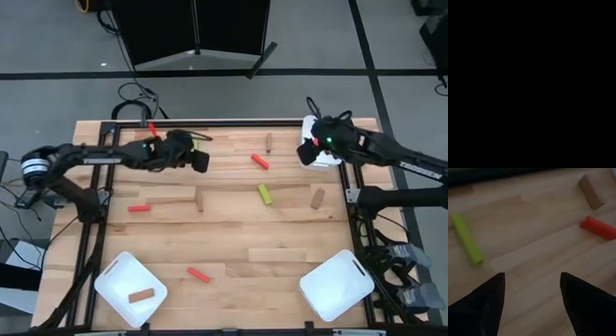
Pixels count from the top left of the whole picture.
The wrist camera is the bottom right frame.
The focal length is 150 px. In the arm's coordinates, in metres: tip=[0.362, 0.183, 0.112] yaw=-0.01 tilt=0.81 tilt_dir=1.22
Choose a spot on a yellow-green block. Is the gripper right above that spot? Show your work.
Yellow-green block: pixel (467, 239)
Going straight down, the gripper lands at: (499, 297)
Offset right in the picture ≈ -0.052 m
Offset up in the picture ≈ 0.069 m
Picture right, in the arm's axes = (cos(yaw), sin(yaw)) = (cos(-0.01), sin(-0.01)) = (1.000, -0.010)
Picture up, in the arm's axes = (-sin(yaw), cos(yaw)) = (0.010, 1.000)
Move = offset right × picture right + offset up × picture up = -0.052 × (1.000, -0.010) + 0.069 × (0.010, 1.000) = (-0.051, 0.070) m
Goal = tip + move = (0.362, 0.183) + (-0.051, 0.070) = (0.311, 0.253) m
Length of the move = √((-0.051)² + 0.070²) = 0.087 m
Lined up (within 0.02 m)? 0.087 ≥ 0.02, so no
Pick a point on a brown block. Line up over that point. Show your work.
Brown block: pixel (590, 191)
Going straight down, the gripper lands at: (499, 297)
Offset right in the picture ≈ 0.176 m
Offset up in the picture ≈ 0.219 m
Picture right, in the arm's axes = (cos(yaw), sin(yaw)) = (cos(-0.01), sin(-0.01)) = (1.000, -0.010)
Picture up, in the arm's axes = (-sin(yaw), cos(yaw)) = (0.010, 1.000)
Move = offset right × picture right + offset up × picture up = 0.176 × (1.000, -0.010) + 0.219 × (0.010, 1.000) = (0.178, 0.217) m
Goal = tip + move = (0.362, 0.183) + (0.178, 0.217) = (0.540, 0.400) m
Length of the move = √(0.178² + 0.217²) = 0.281 m
Lined up before moving (within 0.02 m)? 0.281 ≥ 0.02, so no
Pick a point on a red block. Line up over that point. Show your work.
Red block: pixel (600, 228)
Going straight down, the gripper lands at: (499, 297)
Offset right in the picture ≈ 0.178 m
Offset up in the picture ≈ 0.129 m
Picture right, in the arm's axes = (cos(yaw), sin(yaw)) = (cos(-0.01), sin(-0.01)) = (1.000, -0.010)
Picture up, in the arm's axes = (-sin(yaw), cos(yaw)) = (0.010, 1.000)
Move = offset right × picture right + offset up × picture up = 0.178 × (1.000, -0.010) + 0.129 × (0.010, 1.000) = (0.179, 0.127) m
Goal = tip + move = (0.362, 0.183) + (0.179, 0.127) = (0.541, 0.310) m
Length of the move = √(0.179² + 0.127²) = 0.219 m
Lined up before moving (within 0.02 m)? 0.219 ≥ 0.02, so no
